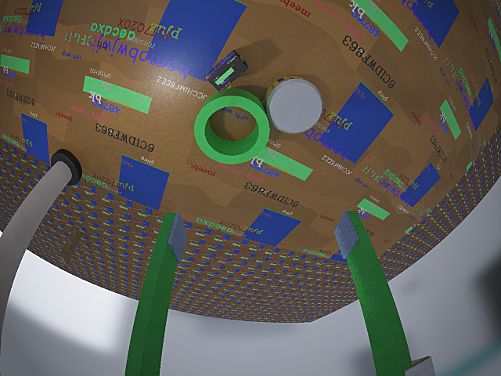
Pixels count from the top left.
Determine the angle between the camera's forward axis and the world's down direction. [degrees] 40
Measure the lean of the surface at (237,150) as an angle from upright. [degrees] 0
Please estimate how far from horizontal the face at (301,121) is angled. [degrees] 0
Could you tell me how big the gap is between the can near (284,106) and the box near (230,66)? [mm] 50
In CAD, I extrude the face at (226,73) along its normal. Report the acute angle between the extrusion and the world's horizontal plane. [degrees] 90
